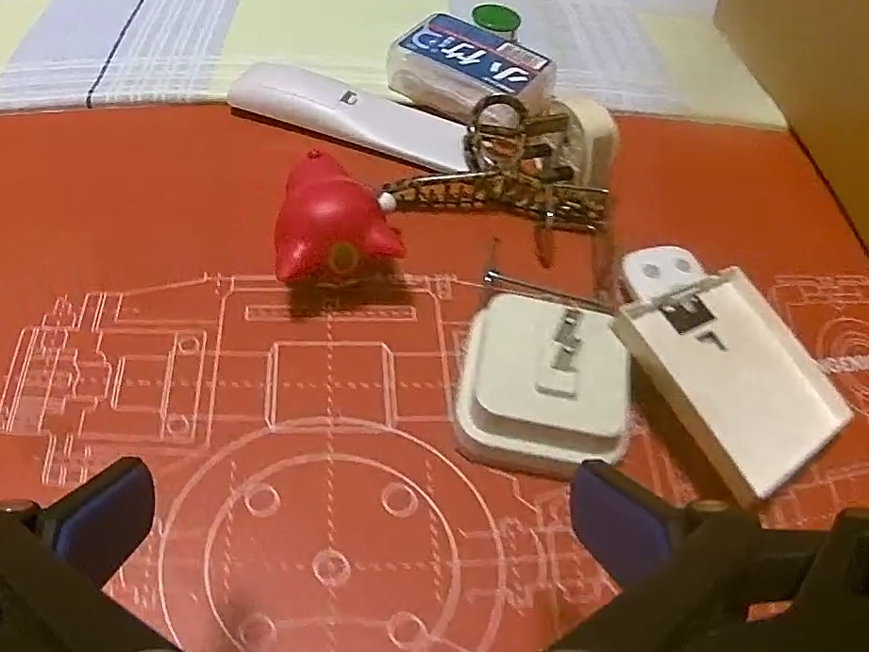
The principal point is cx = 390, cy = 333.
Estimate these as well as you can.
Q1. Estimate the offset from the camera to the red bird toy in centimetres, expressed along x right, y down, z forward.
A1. (-1.2, -2.8, 27.1)

